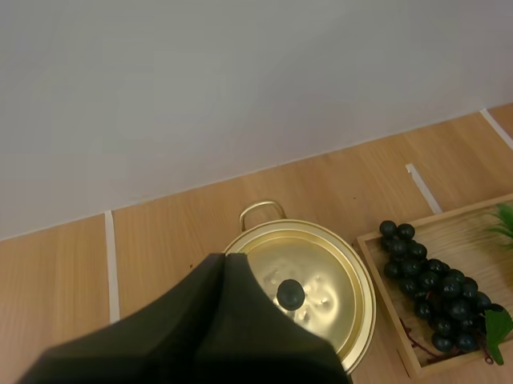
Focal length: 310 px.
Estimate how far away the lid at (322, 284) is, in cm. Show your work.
Physical size: about 15.8 cm
Edge pixels: (258, 225), (373, 331)
Size in pixels = sqrt((373 - 258)^2 + (331 - 225)^2) = 156 px
Distance = focal length * physical size / size in pixels = 310 * 15.8 / 156 = 31.4 cm
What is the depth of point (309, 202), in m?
0.448
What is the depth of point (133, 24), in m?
0.244
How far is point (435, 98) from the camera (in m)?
0.443
